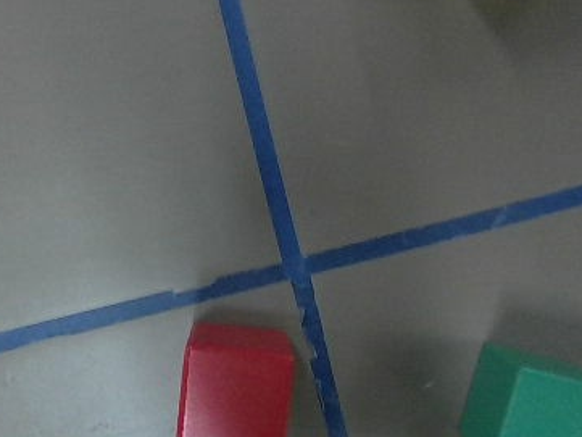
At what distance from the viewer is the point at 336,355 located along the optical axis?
1.244 ft

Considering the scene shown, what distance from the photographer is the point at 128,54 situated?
0.361 metres

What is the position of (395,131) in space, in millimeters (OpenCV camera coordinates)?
(50, -42, 374)

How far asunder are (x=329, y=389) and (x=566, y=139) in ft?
0.552

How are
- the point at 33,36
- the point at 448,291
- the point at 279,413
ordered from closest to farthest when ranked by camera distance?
1. the point at 279,413
2. the point at 33,36
3. the point at 448,291

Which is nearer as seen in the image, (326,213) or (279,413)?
(279,413)

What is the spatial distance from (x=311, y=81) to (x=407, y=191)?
0.232ft

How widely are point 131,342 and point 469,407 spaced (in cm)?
17.3

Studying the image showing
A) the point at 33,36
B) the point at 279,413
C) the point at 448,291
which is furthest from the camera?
the point at 448,291

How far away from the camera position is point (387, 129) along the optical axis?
1.225ft

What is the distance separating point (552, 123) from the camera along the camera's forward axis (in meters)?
0.380

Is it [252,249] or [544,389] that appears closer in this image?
[544,389]

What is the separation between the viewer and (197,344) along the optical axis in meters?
0.321

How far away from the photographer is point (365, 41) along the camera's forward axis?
14.57 inches

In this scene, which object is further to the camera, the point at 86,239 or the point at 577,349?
the point at 577,349

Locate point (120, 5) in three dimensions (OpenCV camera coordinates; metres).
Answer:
(-0.082, -0.101, 0.359)

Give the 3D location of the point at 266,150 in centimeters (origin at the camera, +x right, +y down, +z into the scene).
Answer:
(-1.2, -3.3, 36.9)

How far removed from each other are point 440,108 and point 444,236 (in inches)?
2.43

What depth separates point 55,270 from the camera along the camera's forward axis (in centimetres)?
36.4

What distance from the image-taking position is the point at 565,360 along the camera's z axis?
1.274ft

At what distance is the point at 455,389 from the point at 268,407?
0.115 meters

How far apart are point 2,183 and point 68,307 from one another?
2.74 inches

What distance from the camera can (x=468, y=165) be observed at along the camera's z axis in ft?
1.239
